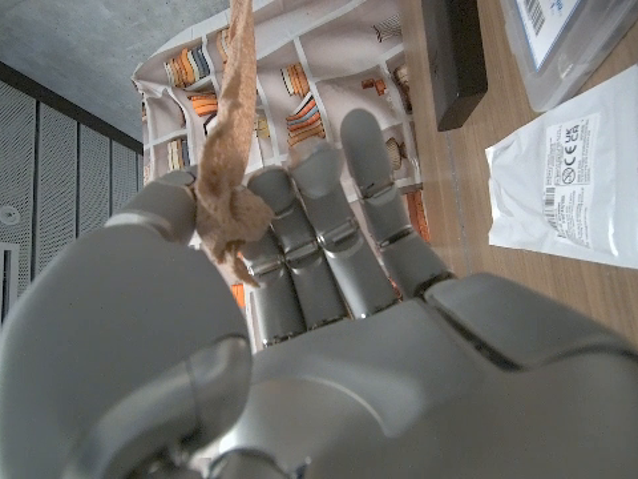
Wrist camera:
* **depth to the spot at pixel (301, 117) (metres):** 0.88
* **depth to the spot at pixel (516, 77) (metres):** 0.29
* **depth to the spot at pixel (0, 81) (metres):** 1.11
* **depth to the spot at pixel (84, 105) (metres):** 1.43
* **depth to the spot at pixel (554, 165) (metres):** 0.23
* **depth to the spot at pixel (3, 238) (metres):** 1.04
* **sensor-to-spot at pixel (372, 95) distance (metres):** 0.83
